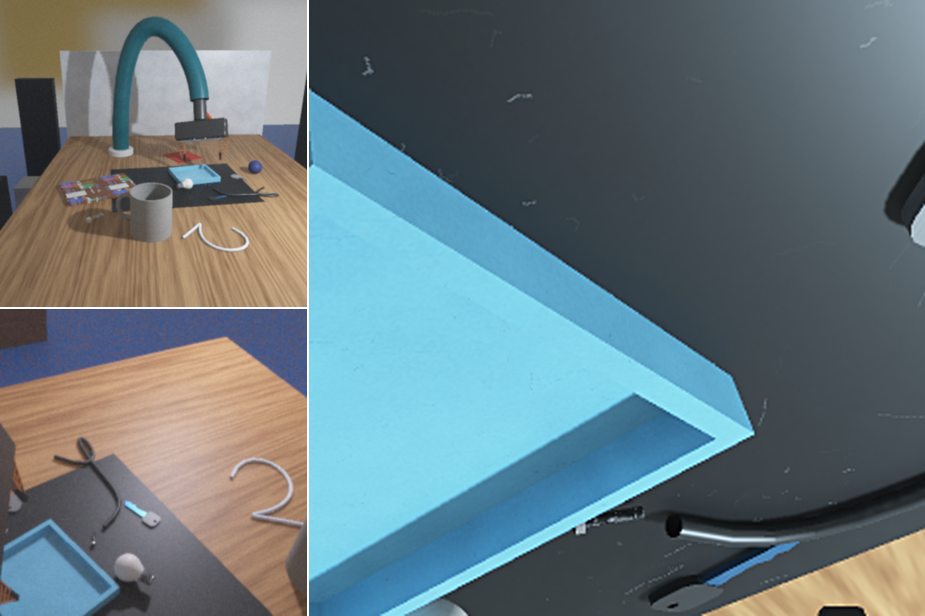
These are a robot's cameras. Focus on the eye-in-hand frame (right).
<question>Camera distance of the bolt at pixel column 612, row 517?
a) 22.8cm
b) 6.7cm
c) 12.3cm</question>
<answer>a) 22.8cm</answer>
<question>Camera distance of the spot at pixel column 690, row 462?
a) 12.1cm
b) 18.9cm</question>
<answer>b) 18.9cm</answer>
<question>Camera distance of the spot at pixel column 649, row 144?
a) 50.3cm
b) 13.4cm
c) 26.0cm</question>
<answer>b) 13.4cm</answer>
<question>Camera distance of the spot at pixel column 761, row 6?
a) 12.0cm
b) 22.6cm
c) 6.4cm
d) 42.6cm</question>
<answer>a) 12.0cm</answer>
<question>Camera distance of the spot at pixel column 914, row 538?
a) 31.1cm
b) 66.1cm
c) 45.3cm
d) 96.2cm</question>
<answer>a) 31.1cm</answer>
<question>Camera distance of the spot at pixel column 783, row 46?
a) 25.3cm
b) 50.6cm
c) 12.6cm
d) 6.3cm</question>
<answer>c) 12.6cm</answer>
